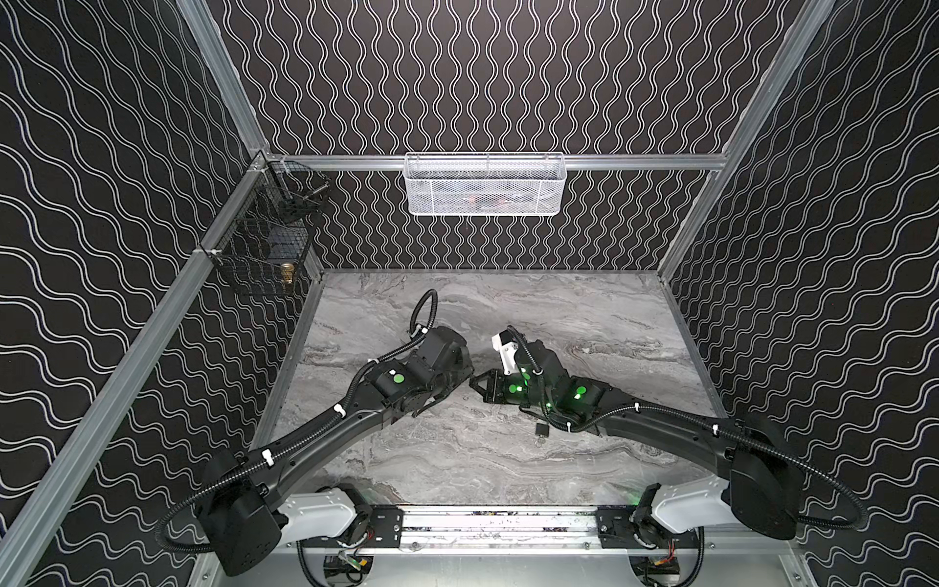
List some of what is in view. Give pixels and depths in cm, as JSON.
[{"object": "right black padlock", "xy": [542, 434], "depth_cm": 87.5}, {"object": "brass object in basket", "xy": [287, 267], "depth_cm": 82.6}, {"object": "black wire basket", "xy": [261, 245], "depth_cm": 94.8}, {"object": "aluminium base rail", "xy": [424, 529], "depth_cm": 76.9}]
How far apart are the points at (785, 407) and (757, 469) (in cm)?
47.9
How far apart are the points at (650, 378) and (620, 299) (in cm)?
28.6
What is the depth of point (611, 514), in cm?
77.2
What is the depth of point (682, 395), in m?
0.95
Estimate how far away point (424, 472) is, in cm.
83.2
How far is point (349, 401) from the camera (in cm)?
49.3
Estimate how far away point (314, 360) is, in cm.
101.4
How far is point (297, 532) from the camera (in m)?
0.53
